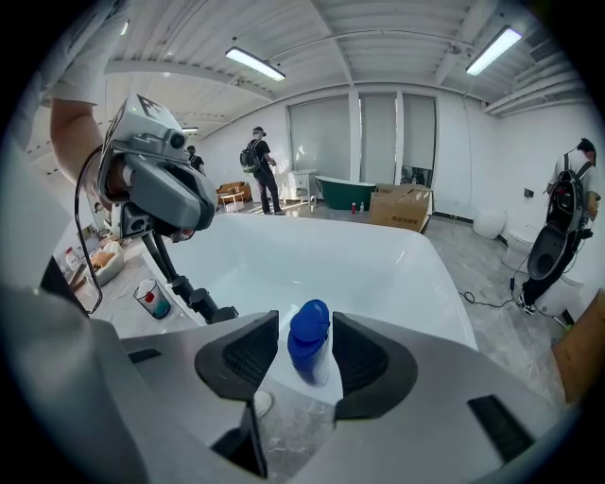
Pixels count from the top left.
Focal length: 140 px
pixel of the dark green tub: 341,189
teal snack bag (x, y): not found
